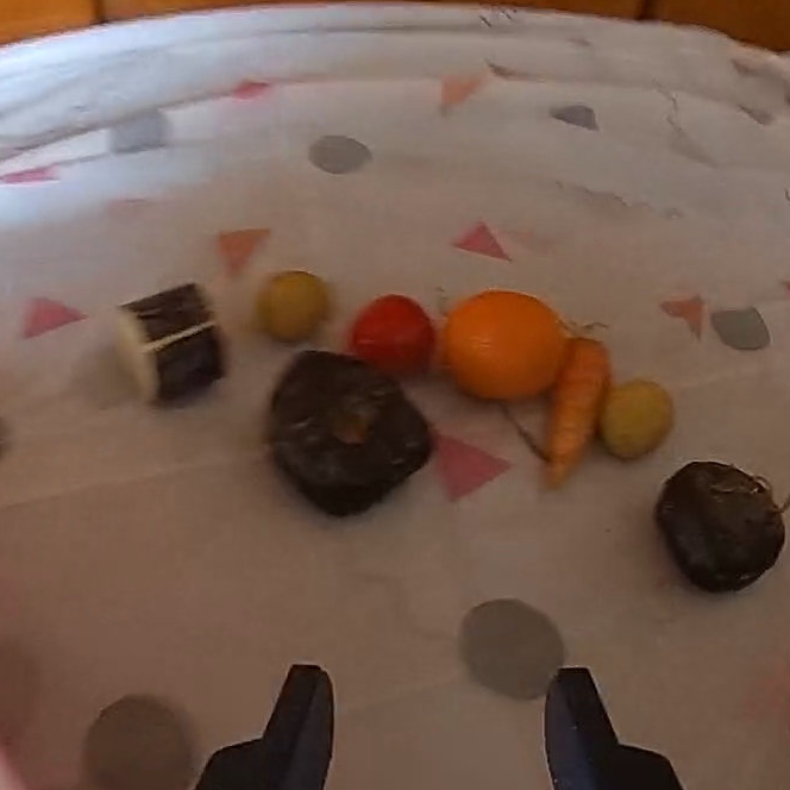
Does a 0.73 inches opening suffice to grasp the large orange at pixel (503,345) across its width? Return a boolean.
false

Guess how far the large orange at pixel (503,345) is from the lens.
9 inches

